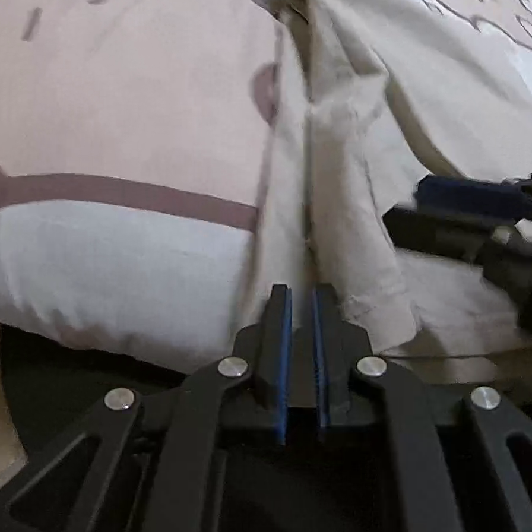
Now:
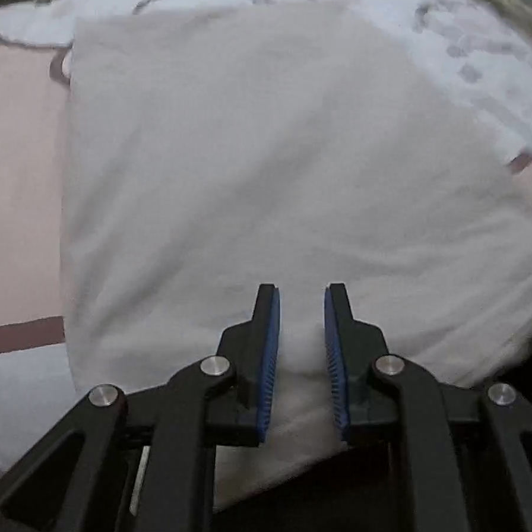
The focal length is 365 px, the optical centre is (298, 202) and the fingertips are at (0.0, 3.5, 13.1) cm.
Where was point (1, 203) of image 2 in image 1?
[181, 76]
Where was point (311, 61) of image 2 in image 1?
[475, 87]
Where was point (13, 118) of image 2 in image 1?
[201, 6]
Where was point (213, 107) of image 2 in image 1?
[401, 87]
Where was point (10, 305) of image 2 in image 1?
[179, 172]
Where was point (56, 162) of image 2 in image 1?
[247, 65]
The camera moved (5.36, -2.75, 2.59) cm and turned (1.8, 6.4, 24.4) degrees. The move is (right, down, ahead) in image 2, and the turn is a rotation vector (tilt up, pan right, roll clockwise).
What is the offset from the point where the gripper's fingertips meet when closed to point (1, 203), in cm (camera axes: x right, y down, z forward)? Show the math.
Same point in image 1: (181, 76)
Lens distortion: too large to triangulate
Estimated depth ≈ 14.6 cm
Right of the camera ≈ -15.8 cm
Down from the camera ≈ 0.1 cm
From the fingertips = (right, down, depth) − fingertips = (-15.8, 0.1, 14.6) − (0.0, 3.5, 13.1) = (-15.8, -3.4, 1.5) cm
Would closing now pinch that exact spot? no
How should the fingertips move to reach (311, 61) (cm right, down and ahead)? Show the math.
Same point in image 1: (475, 87)
Lens distortion: too large to triangulate
Estimated depth ≈ 25.1 cm
Right of the camera ≈ 0.9 cm
Down from the camera ≈ -10.2 cm
From the fingertips = (right, down, depth) − fingertips = (0.9, -10.2, 25.1) − (0.0, 3.5, 13.1) = (0.9, -13.7, 12.0) cm
Would closing now pinch that exact spot? no
